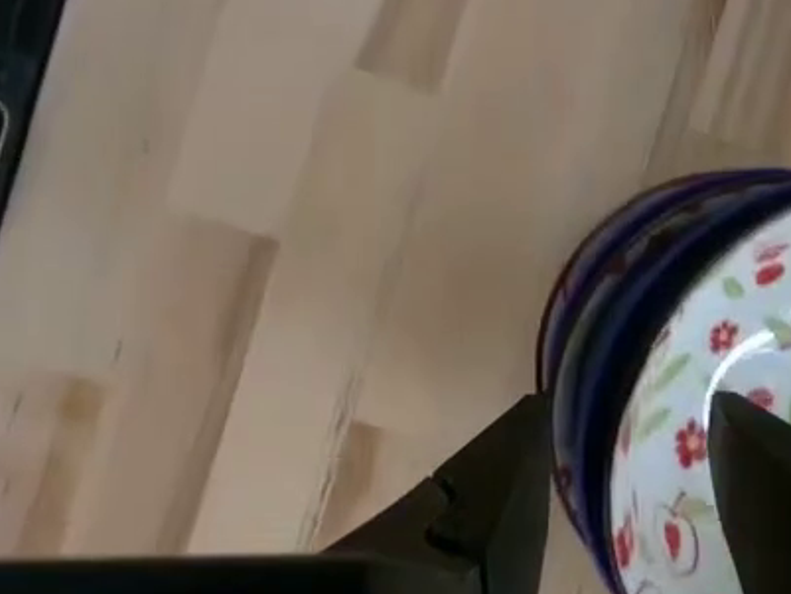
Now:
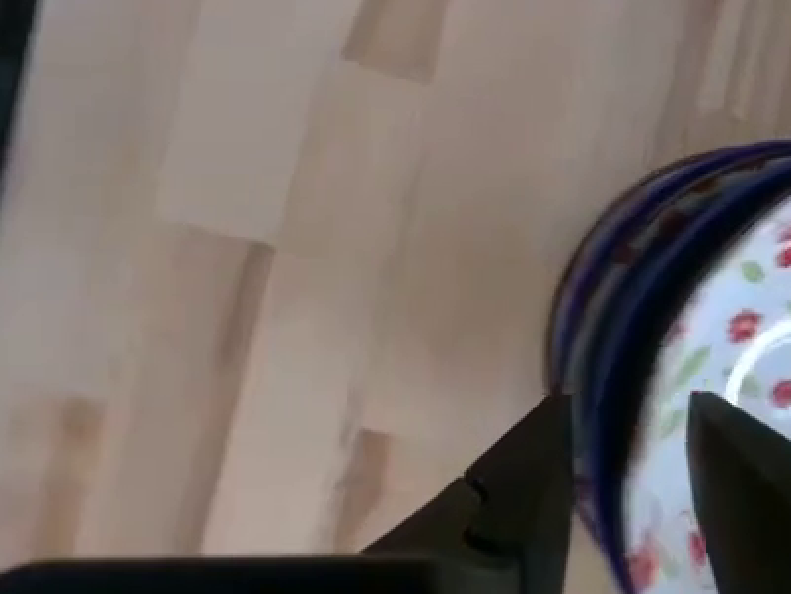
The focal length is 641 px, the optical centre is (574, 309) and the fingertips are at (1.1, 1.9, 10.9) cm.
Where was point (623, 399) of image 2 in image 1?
[609, 400]
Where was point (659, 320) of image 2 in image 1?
[647, 328]
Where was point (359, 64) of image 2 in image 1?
[371, 73]
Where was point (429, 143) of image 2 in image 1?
[433, 151]
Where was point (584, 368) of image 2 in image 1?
[574, 369]
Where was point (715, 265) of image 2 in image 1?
[699, 279]
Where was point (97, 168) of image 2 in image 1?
[113, 161]
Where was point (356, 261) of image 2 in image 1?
[356, 260]
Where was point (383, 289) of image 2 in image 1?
[381, 288]
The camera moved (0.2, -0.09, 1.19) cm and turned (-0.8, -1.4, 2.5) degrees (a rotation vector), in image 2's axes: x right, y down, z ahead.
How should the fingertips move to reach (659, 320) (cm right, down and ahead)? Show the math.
Match in image 1: (647, 328)
Lens distortion: small
Without the rotation = (647, 328) rotated by (0.8, 1.4, -2.5) degrees = (663, 316)
Parallax in x = 663 - 659 = 4 px, too small to triangulate
Depth by eye ≈ 11.0 cm
Right of the camera = (x - centre x) · depth / focal length = (659 - 574) · 11.0 / 641 = 1.5 cm
Down from the camera = (y - centre y) · depth / focal length = (320 - 309) · 11.0 / 641 = 0.2 cm
From the fingertips = (right, down, depth) - fingertips = (1.5, 0.2, 11.0) - (1.1, 1.9, 10.9) = (0.4, -1.7, 0.1) cm
Between the fingers? maybe
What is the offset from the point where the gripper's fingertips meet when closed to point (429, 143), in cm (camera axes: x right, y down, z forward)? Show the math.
Match in image 1: (433, 151)
Lens distortion: small
Without the rotation = (433, 151) rotated by (0.8, 1.4, -2.5) degrees = (442, 148)
Parallax in x = 442 - 429 = 13 px
Pixels from centre = 442 - 574 = -132 px
Depth = (focal length · move right - pixels from centre · move ahead) / parallax = (641 · 0.2 - (-132) · 1.19) / 13 = (128.2 - (-157.08)) / 13 = 285.28 / 13 = 21.9 cm
Right of the camera = (x - centre x) · depth / focal length = (429 - 574) · 21.9 / 641 = -5.0 cm
Down from the camera = (y - centre y) · depth / focal length = (143 - 309) · 21.9 / 641 = -5.7 cm
From the fingertips = (right, down, depth) - fingertips = (-5.0, -5.7, 21.9) - (1.1, 1.9, 10.9) = (-6.1, -7.6, 11.0) cm
Between the fingers? no
